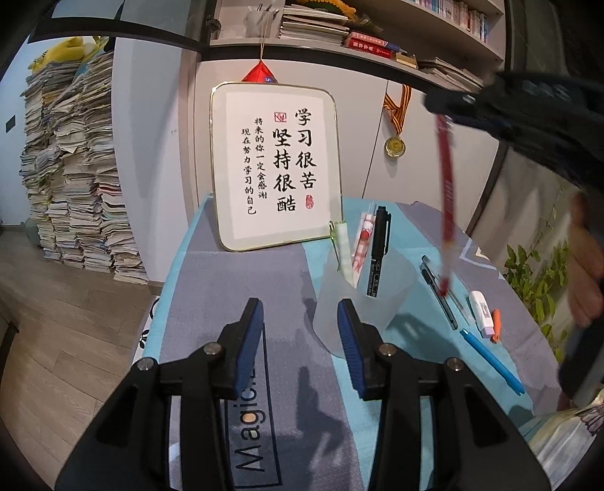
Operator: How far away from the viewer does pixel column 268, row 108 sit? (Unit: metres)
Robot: 0.284m.
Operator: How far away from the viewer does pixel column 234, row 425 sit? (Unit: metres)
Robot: 0.139m.
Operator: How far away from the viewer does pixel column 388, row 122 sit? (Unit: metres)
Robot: 0.571m.
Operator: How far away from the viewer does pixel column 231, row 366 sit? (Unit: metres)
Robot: 0.070m.
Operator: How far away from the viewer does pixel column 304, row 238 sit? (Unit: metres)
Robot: 0.348m.
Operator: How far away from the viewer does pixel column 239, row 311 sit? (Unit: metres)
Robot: 0.237m.
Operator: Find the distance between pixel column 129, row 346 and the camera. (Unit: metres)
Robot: 0.610m.
